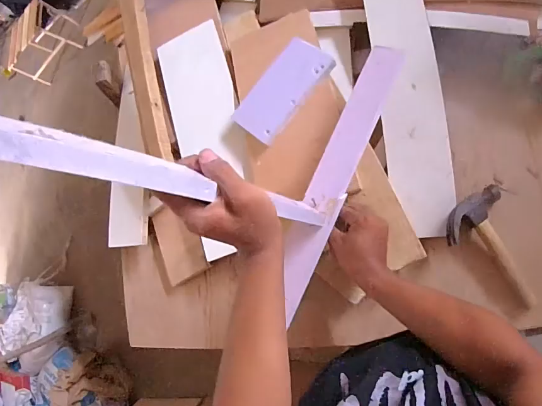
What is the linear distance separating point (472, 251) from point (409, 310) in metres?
0.194

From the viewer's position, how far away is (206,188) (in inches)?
13.78

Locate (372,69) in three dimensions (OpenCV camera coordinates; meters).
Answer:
(0.161, -0.223, 0.596)

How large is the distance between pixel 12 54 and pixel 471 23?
2.759 meters

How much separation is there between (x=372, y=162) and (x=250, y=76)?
0.994ft

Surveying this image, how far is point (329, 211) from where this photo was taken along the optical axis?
58.1cm

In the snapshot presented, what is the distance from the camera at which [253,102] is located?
71.2 cm

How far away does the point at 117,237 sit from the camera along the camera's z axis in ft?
2.923

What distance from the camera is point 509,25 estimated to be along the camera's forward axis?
22.78 inches

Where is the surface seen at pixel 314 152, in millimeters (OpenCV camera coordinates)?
(80, -95, 711)

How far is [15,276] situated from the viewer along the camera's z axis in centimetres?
246.7

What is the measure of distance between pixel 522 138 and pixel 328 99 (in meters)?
0.360

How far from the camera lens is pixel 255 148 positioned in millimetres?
711

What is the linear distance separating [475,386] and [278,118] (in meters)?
0.526

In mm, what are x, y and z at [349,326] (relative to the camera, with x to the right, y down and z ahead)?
(143, 227, 678)

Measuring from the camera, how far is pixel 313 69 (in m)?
0.671

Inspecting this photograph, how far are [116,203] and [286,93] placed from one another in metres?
0.506

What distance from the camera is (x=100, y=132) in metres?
2.293
